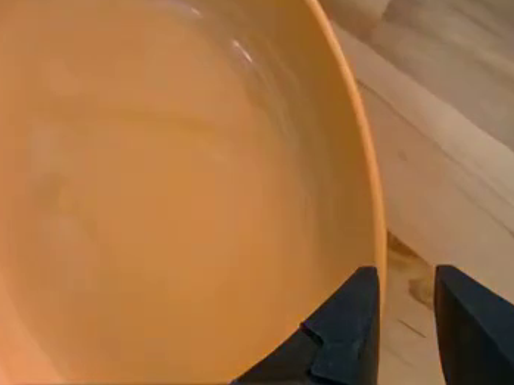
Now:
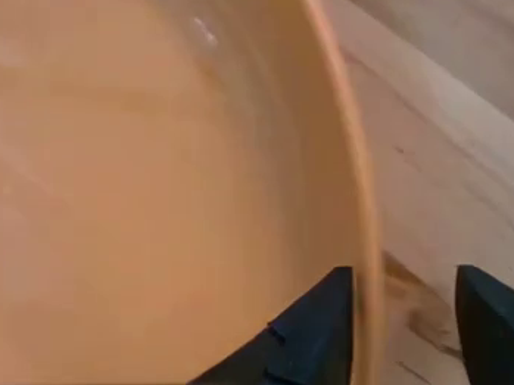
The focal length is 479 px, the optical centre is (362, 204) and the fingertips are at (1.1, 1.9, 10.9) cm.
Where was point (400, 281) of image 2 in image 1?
[400, 256]
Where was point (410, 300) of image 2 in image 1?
[409, 271]
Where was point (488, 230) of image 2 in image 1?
[467, 215]
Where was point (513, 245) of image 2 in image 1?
[486, 226]
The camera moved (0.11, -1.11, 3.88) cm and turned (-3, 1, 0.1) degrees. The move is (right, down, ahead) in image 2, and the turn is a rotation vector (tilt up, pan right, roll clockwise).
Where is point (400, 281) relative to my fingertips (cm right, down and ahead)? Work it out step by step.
Match in image 1: (400, 256)
Lens distortion: small
Without the rotation = (400, 256) rotated by (3, -1, -0.1) degrees = (392, 231)
Disparity in y = 231 - 281 = -50 px
Pixels from centre = 231 - 204 = 27 px
Depth = (focal length * move down - pixels from centre * move ahead) / disparity = (479 * (-1.11) - 27 * 3.88) / (-50) = (-531.69 - 104.76) / (-50) = -636.45 / (-50) = 12.7 cm
Right of the camera = (x - centre x) * depth / focal length = (400 - 362) * 12.7 / 479 = 1.0 cm
Down from the camera = (y - centre y) * depth / focal length = (281 - 204) * 12.7 / 479 = 2.0 cm
From the fingertips = (right, down, depth) - fingertips = (1.0, 2.0, 12.7) - (1.1, 1.9, 10.9) = (-0.1, 0.1, 1.8) cm
Between the fingers? no
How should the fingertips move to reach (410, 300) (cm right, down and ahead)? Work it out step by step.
Match in image 1: (409, 271)
Lens distortion: small
Without the rotation = (409, 271) rotated by (3, -1, -0.1) degrees = (400, 245)
Disparity in y = 245 - 300 = -55 px
Pixels from centre = 245 - 204 = 41 px
Depth = (focal length * move down - pixels from centre * move ahead) / disparity = (479 * (-1.11) - 41 * 3.88) / (-55) = (-531.69 - 159.08) / (-55) = -690.77 / (-55) = 12.6 cm
Right of the camera = (x - centre x) * depth / focal length = (410 - 362) * 12.6 / 479 = 1.3 cm
Down from the camera = (y - centre y) * depth / focal length = (300 - 204) * 12.6 / 479 = 2.5 cm
From the fingertips = (right, down, depth) - fingertips = (1.3, 2.5, 12.6) - (1.1, 1.9, 10.9) = (0.2, 0.6, 1.7) cm
Between the fingers? maybe
